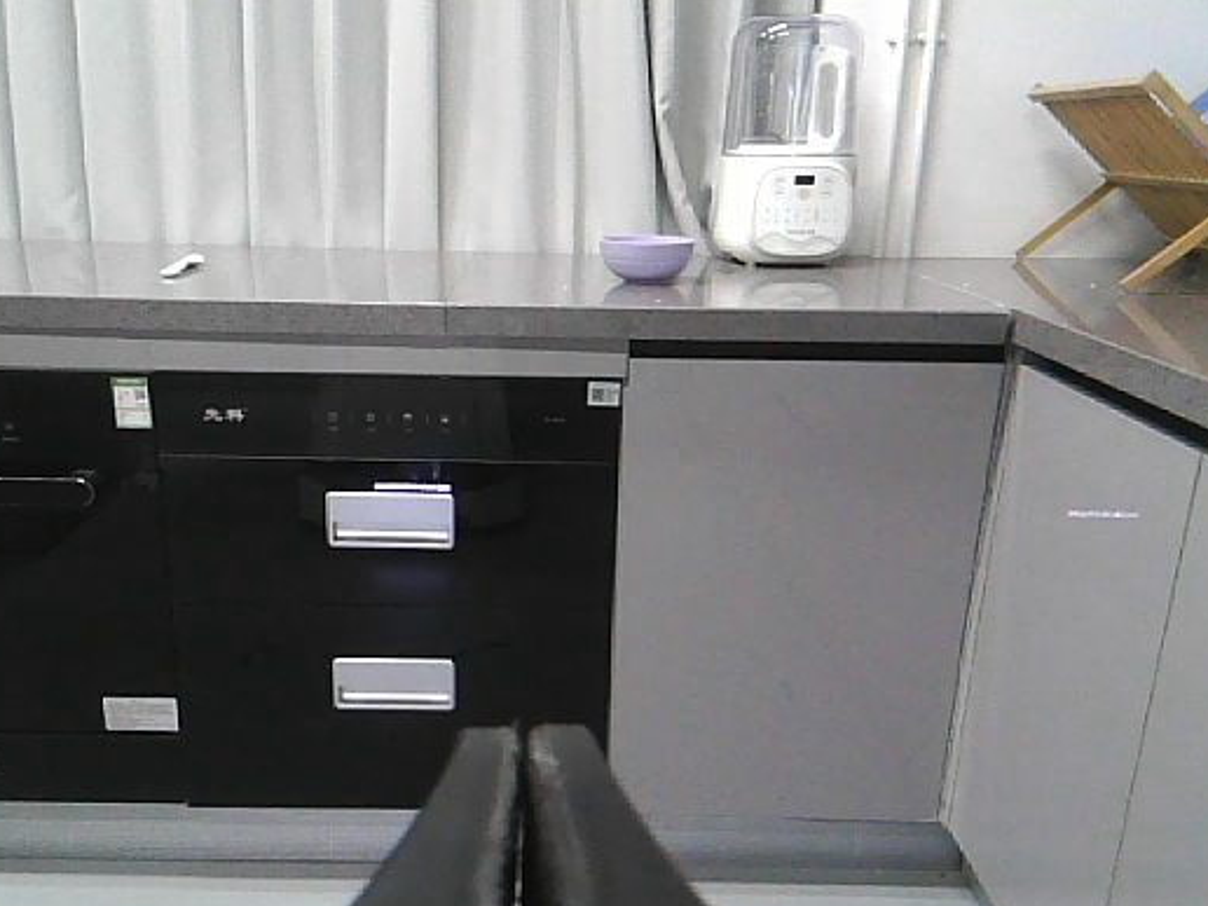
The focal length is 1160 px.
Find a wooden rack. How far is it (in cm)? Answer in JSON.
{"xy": [1155, 151], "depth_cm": 162.6}
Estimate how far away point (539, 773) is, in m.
0.104
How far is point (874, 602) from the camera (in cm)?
154.0
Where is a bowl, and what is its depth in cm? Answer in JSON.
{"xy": [635, 256], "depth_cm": 155.6}
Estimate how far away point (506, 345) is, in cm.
141.9
